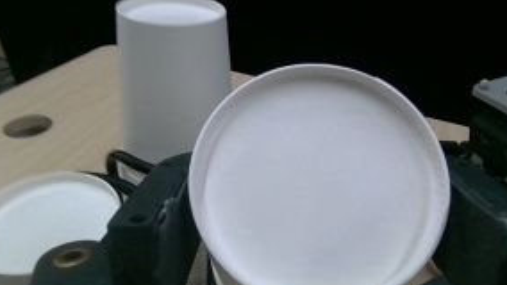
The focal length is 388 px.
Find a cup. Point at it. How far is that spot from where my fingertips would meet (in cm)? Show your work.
Where the fingertips would meet: at (309, 177), depth ≈ 11.2 cm
Cup: at (320, 185), depth ≈ 8.3 cm
Forward = object depth - fingertip depth = 8.3 - 11.2 = -2.9 cm
Right of the fingertips ≈ 0.0 cm
Down from the fingertips ≈ 0.0 cm
Straight-line distance = √(forward² + right² + down²) = √((-2.9)² + 0.0² + 0.0²) = 2.9 cm
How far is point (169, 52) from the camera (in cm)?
18.0
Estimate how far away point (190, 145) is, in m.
0.207
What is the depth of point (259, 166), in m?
0.084
